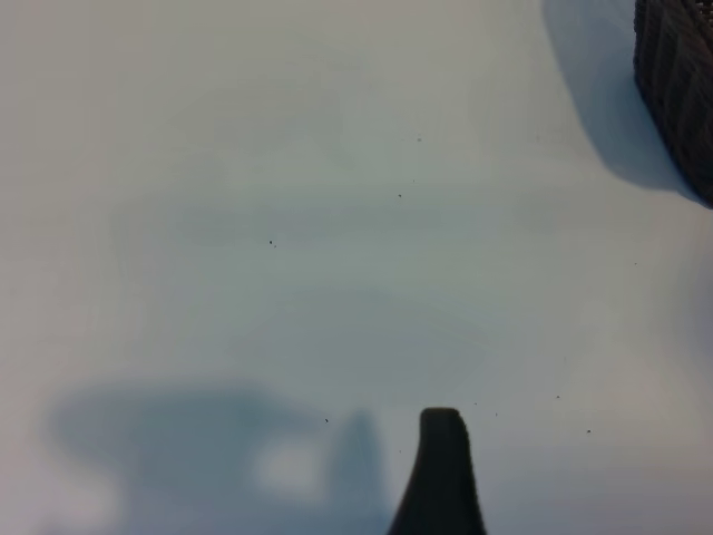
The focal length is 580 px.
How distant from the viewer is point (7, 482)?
0.24m

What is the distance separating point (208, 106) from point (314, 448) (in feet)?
0.69

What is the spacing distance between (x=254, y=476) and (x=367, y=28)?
0.943ft

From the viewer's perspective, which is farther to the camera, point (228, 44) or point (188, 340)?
point (228, 44)

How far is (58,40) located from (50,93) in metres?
0.05

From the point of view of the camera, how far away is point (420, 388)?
26.7 centimetres

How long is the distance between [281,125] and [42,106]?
141 millimetres

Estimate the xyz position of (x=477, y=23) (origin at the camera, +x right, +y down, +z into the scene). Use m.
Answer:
(0.077, -0.156, 0.394)

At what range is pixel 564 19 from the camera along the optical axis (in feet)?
1.31

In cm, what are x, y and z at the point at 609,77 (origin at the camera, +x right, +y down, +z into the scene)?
(15.8, -11.2, 37.2)

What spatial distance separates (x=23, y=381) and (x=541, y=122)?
1.013 feet

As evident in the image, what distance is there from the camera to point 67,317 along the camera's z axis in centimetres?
27.9

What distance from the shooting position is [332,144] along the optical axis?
1.105ft

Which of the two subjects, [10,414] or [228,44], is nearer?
[10,414]

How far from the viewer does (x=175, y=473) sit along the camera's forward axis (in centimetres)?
24.6

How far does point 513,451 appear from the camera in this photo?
25.5 cm

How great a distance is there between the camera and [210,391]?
263 mm

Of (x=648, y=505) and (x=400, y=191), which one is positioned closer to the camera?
(x=648, y=505)

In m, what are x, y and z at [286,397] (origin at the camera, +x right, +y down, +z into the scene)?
(-0.035, 0.066, 0.263)

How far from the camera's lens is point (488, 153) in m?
0.34

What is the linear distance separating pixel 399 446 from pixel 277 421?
55mm
